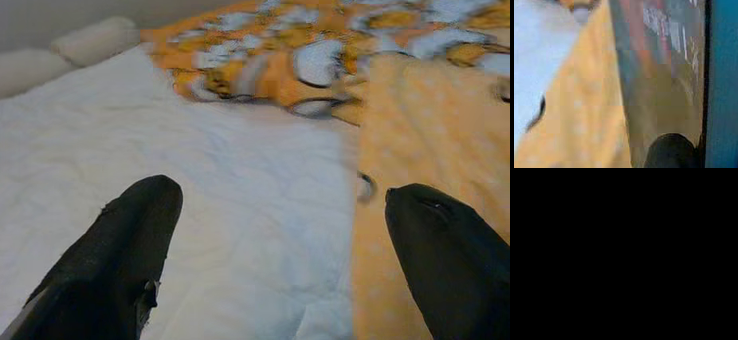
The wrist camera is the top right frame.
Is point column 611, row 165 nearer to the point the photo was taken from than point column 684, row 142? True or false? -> false
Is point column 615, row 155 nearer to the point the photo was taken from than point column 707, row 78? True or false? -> false
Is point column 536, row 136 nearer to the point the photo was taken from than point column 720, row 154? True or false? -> false
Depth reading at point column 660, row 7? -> 4.4 inches
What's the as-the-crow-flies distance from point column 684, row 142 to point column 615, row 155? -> 8.6 inches
